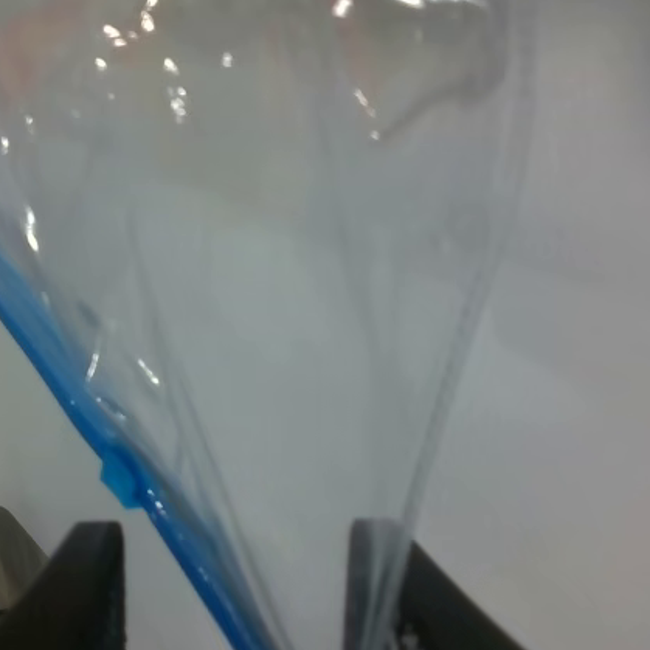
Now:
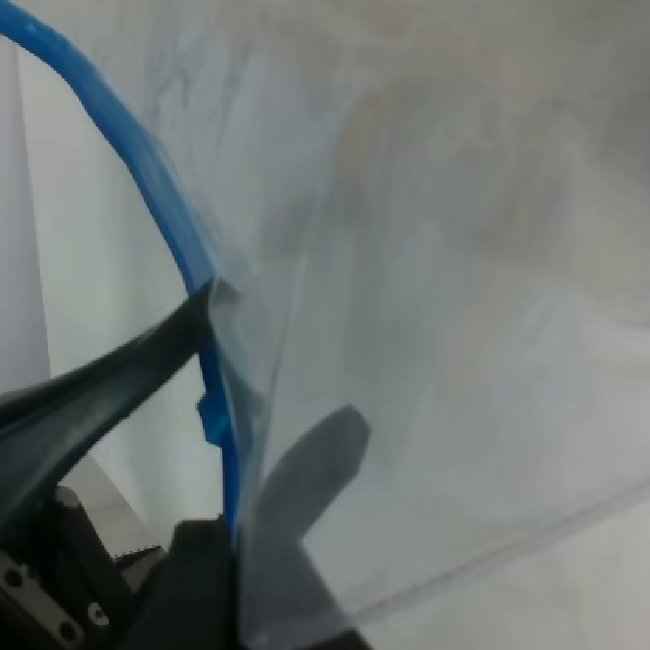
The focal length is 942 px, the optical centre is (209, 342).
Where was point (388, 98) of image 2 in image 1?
out of view
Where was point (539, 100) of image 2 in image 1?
out of view
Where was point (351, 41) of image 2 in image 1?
out of view
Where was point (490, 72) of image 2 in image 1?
out of view
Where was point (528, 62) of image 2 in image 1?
out of view
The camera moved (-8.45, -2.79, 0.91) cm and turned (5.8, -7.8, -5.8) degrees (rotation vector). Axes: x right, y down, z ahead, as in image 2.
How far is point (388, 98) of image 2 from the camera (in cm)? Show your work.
Match in image 1: out of view, so can't triangulate
Depth by eye ≈ 32.8 cm
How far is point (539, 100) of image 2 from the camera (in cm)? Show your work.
Match in image 1: out of view, so can't triangulate
Depth by eye ≈ 27.0 cm
